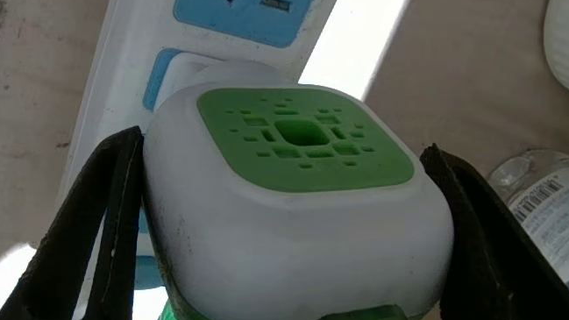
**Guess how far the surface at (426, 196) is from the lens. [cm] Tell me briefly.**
Approximately 10 cm.

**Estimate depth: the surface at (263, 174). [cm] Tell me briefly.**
About 10 cm from the camera.

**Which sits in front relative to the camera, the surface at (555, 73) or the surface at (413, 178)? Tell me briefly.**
I'd say the surface at (413, 178).

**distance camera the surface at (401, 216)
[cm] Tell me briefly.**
The surface at (401, 216) sits about 10 cm away.

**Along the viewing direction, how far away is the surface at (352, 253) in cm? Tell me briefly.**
Maybe 9 cm.

